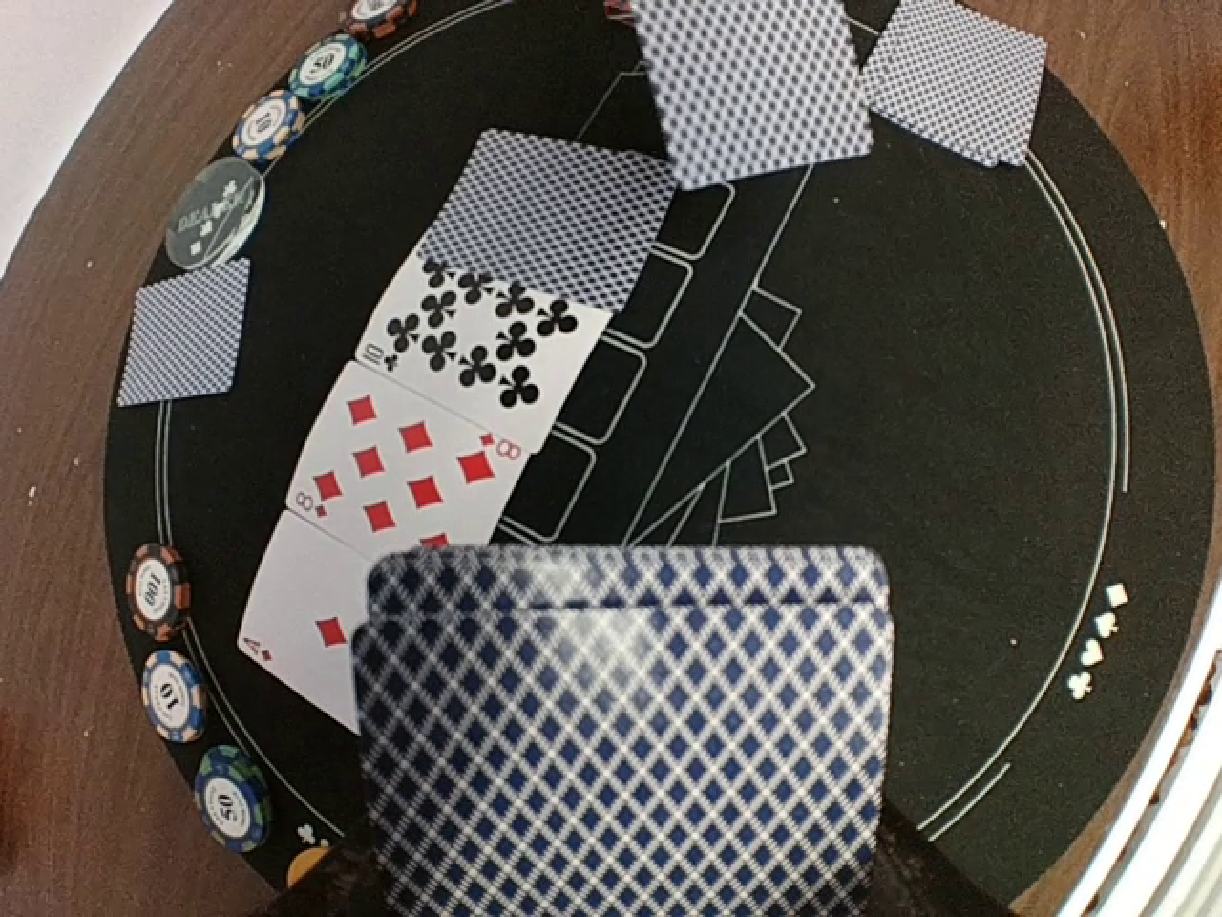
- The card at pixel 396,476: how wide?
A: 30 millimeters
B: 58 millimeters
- B
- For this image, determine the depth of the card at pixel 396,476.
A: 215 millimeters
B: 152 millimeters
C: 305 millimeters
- A
